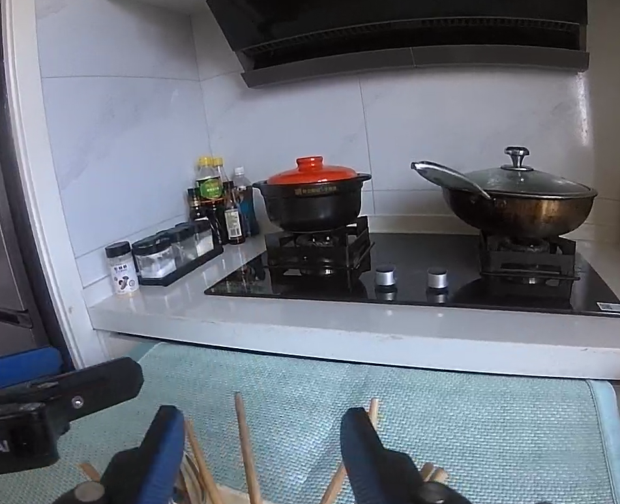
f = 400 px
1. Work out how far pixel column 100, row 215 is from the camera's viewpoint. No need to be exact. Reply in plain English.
Along the camera's viewing axis, pixel column 100, row 215 is 31 in out.
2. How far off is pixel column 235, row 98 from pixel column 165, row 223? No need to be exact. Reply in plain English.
Pixel column 235, row 98 lies at a distance from pixel column 165, row 223 of about 17 in.
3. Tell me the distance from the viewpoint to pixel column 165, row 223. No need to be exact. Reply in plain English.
Pixel column 165, row 223 is at a depth of 39 in.
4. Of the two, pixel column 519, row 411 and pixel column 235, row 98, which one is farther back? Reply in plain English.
Measured from the camera, the farther of pixel column 519, row 411 and pixel column 235, row 98 is pixel column 235, row 98.
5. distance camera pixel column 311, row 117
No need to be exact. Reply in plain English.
From the look of it, pixel column 311, row 117 is 42 in from the camera.
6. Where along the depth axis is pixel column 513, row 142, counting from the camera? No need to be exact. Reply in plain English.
From the viewpoint of this photo, pixel column 513, row 142 is 35 in away.
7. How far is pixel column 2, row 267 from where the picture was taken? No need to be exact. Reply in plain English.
Pixel column 2, row 267 is at a depth of 29 in.
